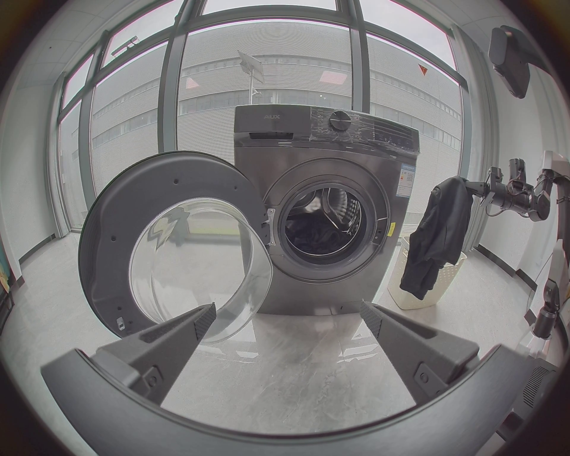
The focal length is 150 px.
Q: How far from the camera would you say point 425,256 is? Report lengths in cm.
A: About 29.6 centimetres from the camera.
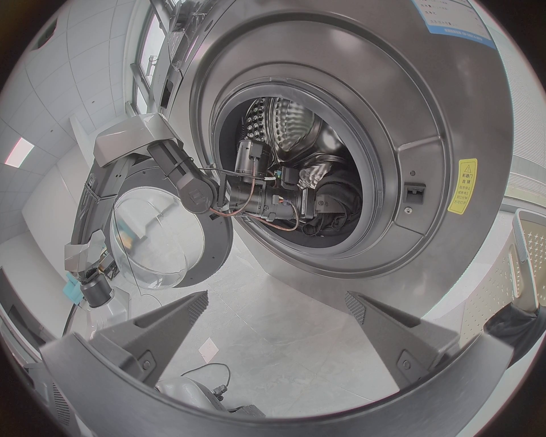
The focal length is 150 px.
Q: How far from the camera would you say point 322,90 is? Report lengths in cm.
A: About 10.6 centimetres from the camera.
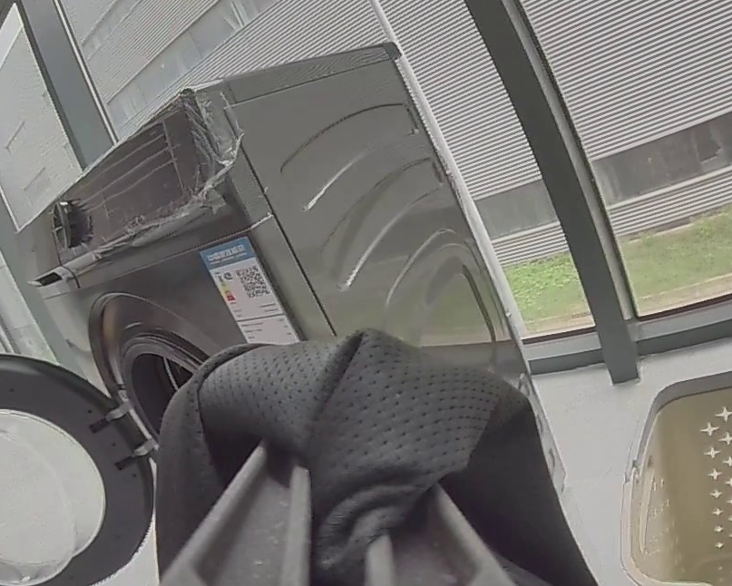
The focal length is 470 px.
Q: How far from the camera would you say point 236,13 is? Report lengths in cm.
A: About 109.5 centimetres from the camera.
